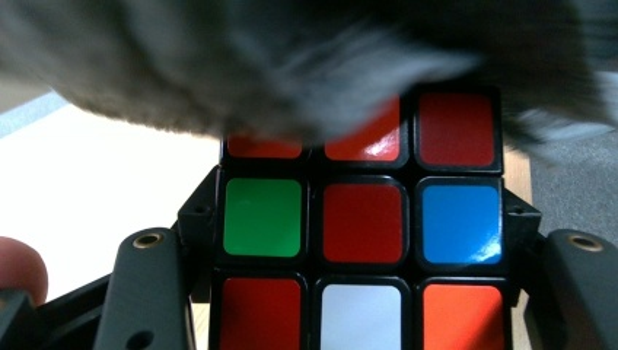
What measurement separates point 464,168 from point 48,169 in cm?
41.6

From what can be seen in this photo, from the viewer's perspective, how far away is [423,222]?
0.229 ft

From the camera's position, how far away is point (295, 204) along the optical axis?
7.2cm

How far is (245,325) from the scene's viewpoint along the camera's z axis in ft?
0.223

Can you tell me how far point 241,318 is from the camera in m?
0.068

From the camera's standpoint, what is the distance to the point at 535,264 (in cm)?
6.8

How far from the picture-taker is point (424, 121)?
0.240ft

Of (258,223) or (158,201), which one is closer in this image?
(258,223)

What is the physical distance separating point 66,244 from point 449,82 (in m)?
0.305

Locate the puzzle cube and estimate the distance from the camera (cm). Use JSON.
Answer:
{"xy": [363, 222], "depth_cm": 7.0}

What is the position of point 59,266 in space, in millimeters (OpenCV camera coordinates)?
(-191, 71, 241)

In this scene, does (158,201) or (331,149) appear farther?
(158,201)

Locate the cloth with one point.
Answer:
[292,66]

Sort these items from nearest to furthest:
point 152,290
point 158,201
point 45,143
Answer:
point 152,290, point 158,201, point 45,143

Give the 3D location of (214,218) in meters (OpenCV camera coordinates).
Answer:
(-0.021, 0.010, 0.073)

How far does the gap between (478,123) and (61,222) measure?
0.333 metres

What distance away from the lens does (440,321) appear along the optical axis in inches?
2.56

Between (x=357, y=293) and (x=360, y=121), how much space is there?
0.038 m

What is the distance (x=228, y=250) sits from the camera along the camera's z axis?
7.1 centimetres
